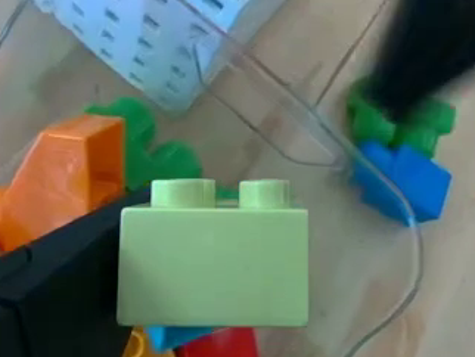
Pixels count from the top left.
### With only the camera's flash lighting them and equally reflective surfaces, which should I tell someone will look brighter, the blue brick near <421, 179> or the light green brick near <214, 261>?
the light green brick

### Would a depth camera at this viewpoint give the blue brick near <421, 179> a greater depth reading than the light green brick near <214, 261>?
yes

